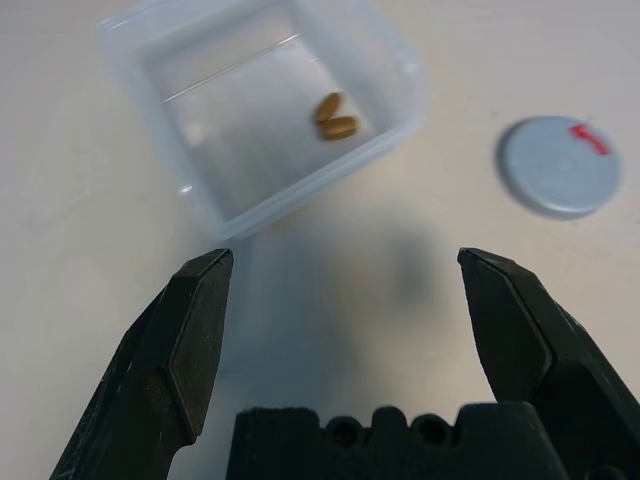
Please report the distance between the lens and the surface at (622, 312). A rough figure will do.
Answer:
153 mm
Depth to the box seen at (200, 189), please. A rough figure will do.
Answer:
183 mm
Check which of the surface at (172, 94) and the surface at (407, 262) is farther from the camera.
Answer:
the surface at (172, 94)
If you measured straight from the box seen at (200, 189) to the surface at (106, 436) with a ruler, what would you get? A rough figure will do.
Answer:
133 mm
